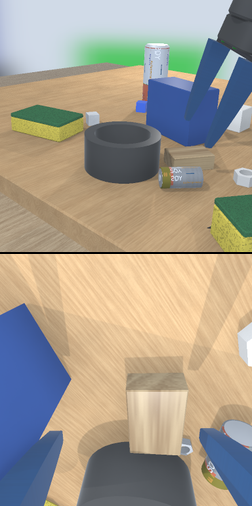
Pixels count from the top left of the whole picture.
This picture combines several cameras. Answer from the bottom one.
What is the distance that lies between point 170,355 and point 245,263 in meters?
0.058

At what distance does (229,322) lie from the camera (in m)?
0.123

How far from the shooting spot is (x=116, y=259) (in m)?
0.109

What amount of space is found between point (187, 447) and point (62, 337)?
0.440 feet

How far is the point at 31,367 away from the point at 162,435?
97 mm

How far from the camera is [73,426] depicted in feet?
0.589

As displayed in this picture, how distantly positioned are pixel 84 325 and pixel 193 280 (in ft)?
0.218

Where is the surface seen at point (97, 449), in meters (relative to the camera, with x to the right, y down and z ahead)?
(-0.027, 0.066, 0.195)

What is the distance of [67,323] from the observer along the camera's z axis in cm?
12.9

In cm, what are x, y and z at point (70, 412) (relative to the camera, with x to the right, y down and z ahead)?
(-4.7, 2.7, 17.1)

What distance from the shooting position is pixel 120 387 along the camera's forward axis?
154 mm

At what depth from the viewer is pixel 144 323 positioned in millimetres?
126

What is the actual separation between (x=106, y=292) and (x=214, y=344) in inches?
2.82

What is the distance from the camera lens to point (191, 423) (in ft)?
0.549

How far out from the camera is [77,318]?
0.127 meters

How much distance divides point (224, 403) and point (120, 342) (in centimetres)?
8.7

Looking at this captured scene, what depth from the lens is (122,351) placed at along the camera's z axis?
0.137 metres

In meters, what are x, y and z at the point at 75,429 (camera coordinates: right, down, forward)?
(-0.045, 0.044, 0.182)
